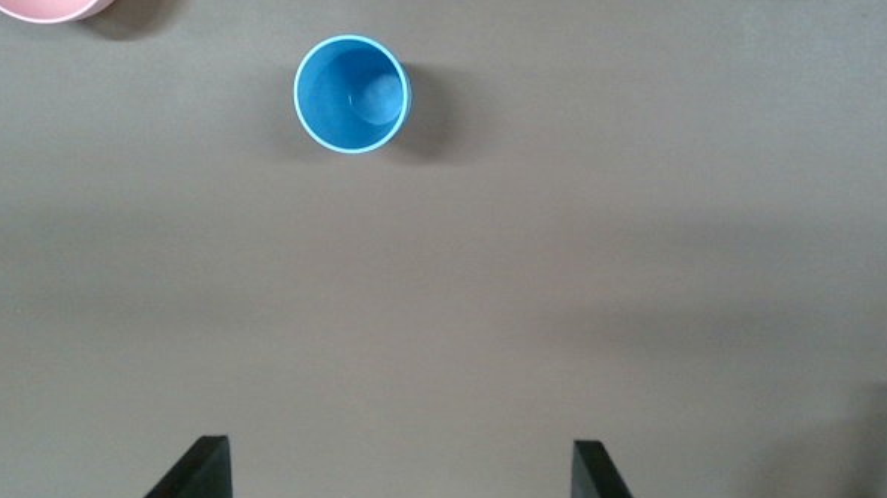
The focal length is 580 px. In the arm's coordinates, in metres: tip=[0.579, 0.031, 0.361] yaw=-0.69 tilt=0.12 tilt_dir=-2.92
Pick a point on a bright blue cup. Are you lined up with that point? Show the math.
Bright blue cup: pixel (351, 96)
Spot straight below the gripper: (457, 224)
Error right in the picture: about -0.088 m
Error up in the picture: about 0.113 m
Picture right, in the arm's axes = (cos(yaw), sin(yaw)) = (cos(-0.69), sin(-0.69)) = (0.771, -0.637)
Picture up, in the arm's axes = (-sin(yaw), cos(yaw)) = (0.637, 0.771)
Move = error right * picture right + error up * picture up = -0.088 * (0.771, -0.637) + 0.113 * (0.637, 0.771) = (0.004, 0.143) m
New position = tip + move = (0.579, 0.031) + (0.004, 0.143) = (0.583, 0.174) m
Distance to move = sqrt(0.004^2 + 0.143^2) = 0.143 m
Lined up (within 0.02 m)? 0.143 >= 0.02, so no
